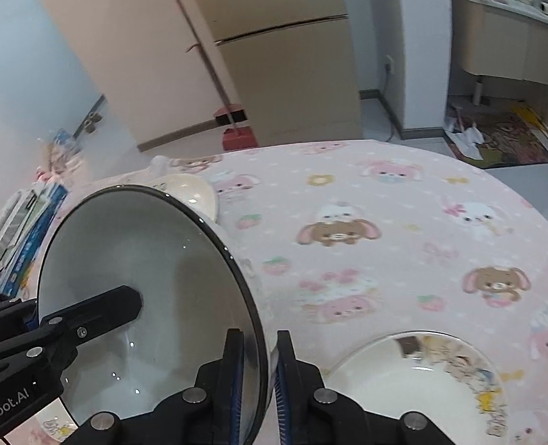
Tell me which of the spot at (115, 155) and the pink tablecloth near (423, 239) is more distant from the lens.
spot at (115, 155)
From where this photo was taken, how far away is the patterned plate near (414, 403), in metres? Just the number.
0.216
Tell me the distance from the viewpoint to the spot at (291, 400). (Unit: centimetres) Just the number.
7.2
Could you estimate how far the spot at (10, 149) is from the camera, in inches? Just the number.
70.7
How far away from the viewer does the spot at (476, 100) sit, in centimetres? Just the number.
150.4
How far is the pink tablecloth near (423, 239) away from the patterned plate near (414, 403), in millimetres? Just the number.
185
